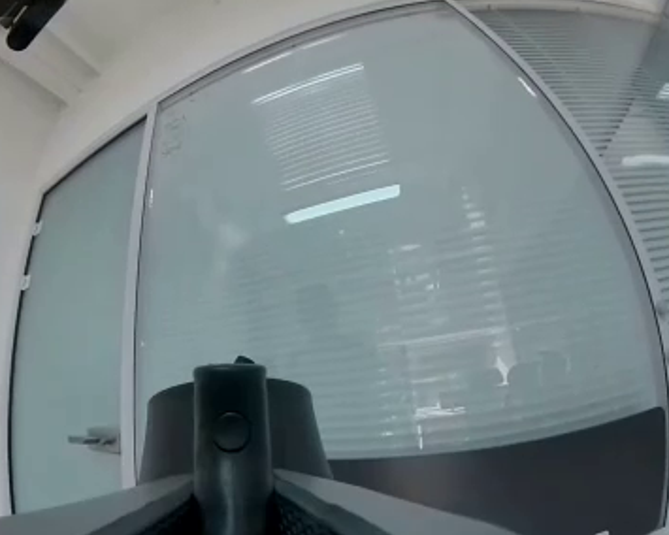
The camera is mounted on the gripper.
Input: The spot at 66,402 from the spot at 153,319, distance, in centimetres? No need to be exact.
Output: 52 centimetres
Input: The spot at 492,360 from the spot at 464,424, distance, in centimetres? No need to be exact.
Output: 13 centimetres
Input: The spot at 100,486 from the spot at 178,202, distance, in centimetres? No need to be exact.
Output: 94 centimetres
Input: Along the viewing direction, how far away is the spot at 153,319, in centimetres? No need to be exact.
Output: 66 centimetres
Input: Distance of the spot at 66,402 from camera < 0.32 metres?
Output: No
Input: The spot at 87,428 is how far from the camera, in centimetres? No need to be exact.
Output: 57 centimetres
